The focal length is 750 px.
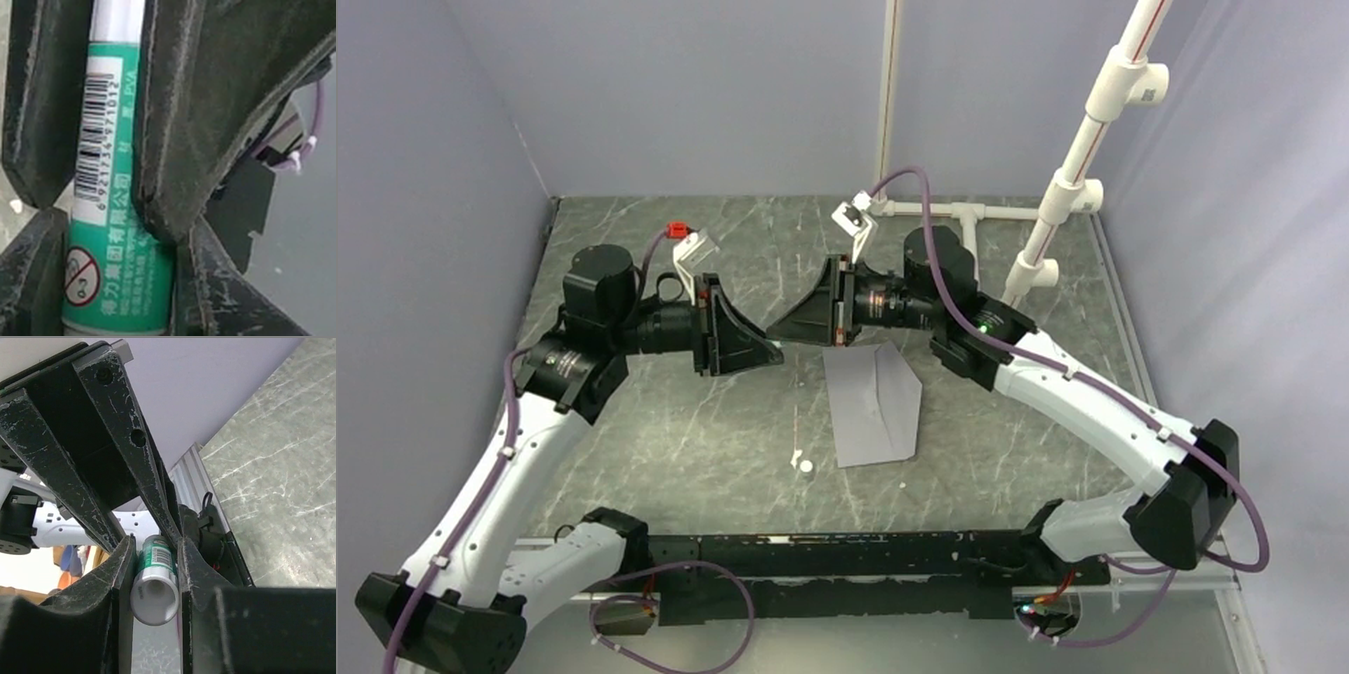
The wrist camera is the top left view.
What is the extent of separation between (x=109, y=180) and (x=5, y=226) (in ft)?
1.272

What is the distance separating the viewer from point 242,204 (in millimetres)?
622

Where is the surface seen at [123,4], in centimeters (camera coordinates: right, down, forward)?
(-0.8, -2.8, 12.6)

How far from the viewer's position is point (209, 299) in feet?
0.323

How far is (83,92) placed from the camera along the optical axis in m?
0.134

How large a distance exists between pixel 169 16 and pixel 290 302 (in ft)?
1.732

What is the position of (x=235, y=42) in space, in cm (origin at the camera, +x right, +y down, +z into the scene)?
(1.1, -2.1, 12.1)

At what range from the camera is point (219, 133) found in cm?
12.1

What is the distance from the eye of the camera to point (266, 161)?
66.1 cm

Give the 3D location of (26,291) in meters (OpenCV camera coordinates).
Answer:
(-0.019, 0.016, 0.099)

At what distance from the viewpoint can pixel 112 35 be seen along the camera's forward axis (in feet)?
0.411

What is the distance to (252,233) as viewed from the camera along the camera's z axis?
0.617 m

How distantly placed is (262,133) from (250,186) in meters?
0.056

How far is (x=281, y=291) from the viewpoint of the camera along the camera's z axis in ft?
2.003

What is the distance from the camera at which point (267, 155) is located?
663 millimetres

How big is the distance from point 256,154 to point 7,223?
249mm
